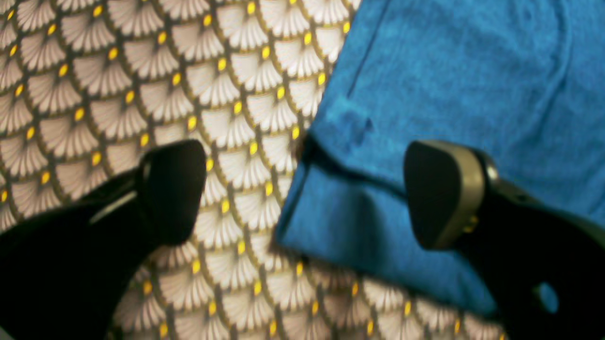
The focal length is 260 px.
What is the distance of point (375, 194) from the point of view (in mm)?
165

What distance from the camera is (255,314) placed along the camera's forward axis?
0.156 meters

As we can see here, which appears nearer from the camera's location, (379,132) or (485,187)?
(485,187)

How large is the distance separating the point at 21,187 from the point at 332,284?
18.6 centimetres

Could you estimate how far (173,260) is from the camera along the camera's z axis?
0.149 metres

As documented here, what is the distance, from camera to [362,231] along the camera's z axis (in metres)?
0.161

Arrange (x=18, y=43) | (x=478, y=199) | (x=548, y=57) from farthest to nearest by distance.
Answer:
(x=548, y=57) → (x=18, y=43) → (x=478, y=199)

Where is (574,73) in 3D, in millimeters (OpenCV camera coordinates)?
(199, -74, 187)

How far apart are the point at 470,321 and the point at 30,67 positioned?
311 mm

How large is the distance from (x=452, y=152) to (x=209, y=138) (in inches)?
5.07

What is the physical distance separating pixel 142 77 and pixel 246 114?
62 millimetres

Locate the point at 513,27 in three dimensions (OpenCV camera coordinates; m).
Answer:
(0.147, -0.104, 0.181)

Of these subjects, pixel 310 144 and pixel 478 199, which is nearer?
pixel 478 199

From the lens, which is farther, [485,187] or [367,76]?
[367,76]

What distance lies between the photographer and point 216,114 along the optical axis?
154mm

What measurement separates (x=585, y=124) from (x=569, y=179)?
43 millimetres

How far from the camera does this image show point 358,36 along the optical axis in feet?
0.549

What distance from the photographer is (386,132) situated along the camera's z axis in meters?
0.169

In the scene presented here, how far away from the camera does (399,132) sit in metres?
0.170

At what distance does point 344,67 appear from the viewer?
0.166 m

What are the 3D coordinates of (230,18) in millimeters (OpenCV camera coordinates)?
(-47, -94, 156)

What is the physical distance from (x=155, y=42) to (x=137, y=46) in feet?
0.033

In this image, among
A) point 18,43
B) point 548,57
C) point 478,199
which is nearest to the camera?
point 478,199
